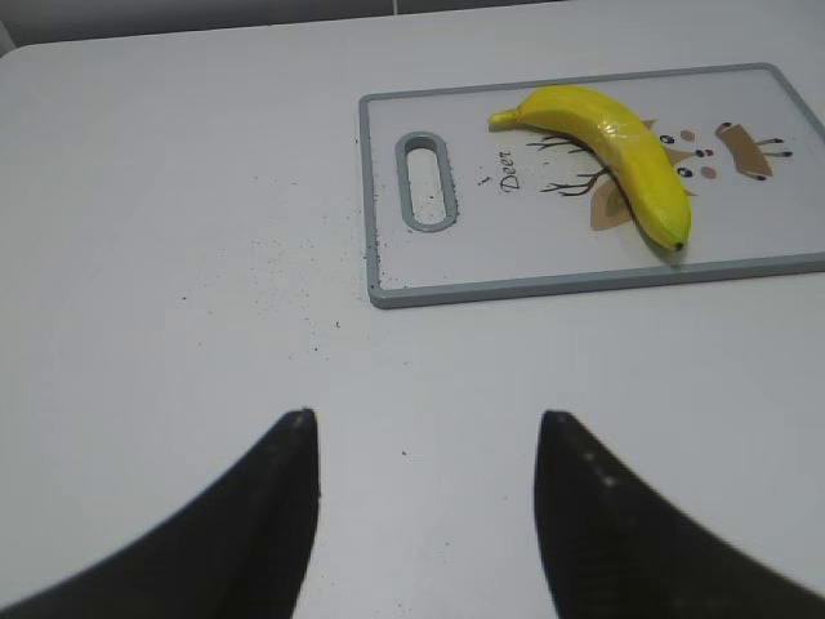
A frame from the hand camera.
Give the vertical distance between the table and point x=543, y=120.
2.0 cm
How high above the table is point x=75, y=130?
0.0 cm
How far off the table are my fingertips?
20.5 cm
